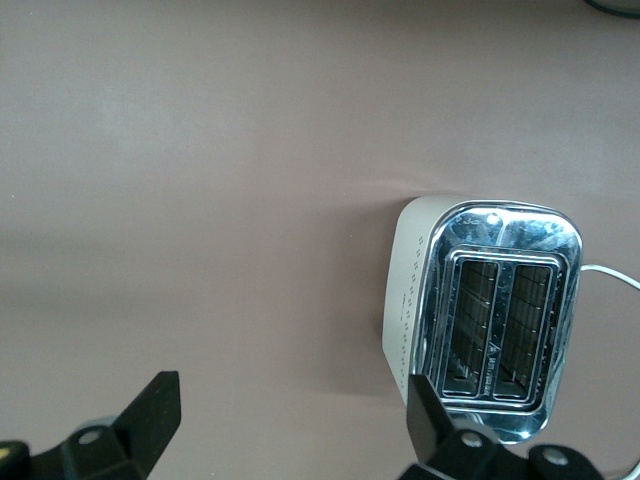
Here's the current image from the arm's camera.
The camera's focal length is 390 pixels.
How far does the point at (189, 431) sit from the cream toaster located at (489, 319) in mm? Leave out the unit. -> 468
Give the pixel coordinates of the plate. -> not in the image
